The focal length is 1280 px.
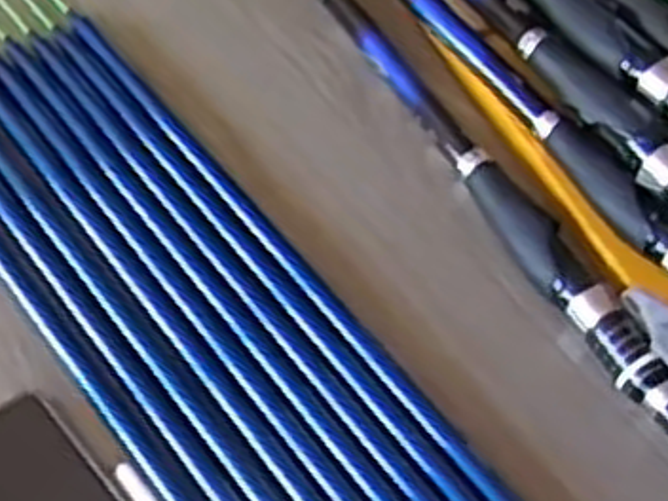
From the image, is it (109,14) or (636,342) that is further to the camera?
(109,14)

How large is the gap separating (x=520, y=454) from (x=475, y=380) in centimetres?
4.8

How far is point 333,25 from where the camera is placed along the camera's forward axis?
0.81 m

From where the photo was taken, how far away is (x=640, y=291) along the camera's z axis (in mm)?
678

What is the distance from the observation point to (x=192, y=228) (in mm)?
723

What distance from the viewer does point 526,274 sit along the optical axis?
0.71m

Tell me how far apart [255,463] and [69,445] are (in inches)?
3.63

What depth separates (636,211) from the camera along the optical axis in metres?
0.69

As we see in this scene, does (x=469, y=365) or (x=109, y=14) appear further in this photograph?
(x=109, y=14)

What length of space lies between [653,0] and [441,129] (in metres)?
0.14

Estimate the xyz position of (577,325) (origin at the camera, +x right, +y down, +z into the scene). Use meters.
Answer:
(0.131, 0.040, 0.683)

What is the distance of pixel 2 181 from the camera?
2.418ft

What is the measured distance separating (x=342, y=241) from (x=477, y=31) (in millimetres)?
160

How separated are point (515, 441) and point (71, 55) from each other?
14.26 inches

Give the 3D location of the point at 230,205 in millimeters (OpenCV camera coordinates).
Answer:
(-58, -25, 728)

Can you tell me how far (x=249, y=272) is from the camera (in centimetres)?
70.5

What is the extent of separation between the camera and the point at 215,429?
650 mm

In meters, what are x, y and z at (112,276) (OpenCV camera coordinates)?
(-0.119, 0.014, 0.703)

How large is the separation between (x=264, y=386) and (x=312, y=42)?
0.25 metres

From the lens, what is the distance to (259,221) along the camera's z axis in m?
0.72
